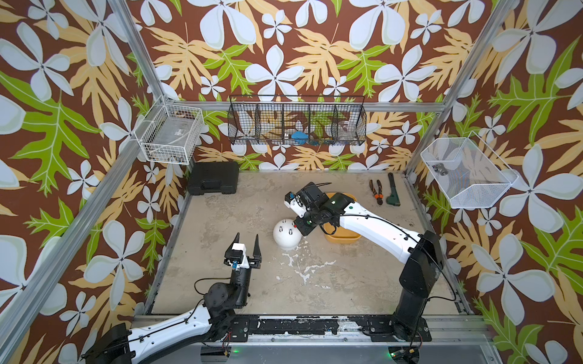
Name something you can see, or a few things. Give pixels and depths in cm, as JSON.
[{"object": "black plastic tool case", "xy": [216, 177], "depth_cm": 120.6}, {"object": "green pipe wrench", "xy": [393, 199], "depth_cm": 110.2}, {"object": "white mesh basket", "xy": [451, 160], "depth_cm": 91.6}, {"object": "orange handled pliers", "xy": [379, 197], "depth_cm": 110.8}, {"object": "black base rail", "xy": [377, 328], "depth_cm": 75.4}]
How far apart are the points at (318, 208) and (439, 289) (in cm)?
62.7
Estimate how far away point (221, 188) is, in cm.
108.9
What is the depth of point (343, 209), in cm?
57.0
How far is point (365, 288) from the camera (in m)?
0.85
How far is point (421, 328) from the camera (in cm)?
75.5
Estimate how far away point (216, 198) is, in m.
1.11
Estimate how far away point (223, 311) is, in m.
0.60
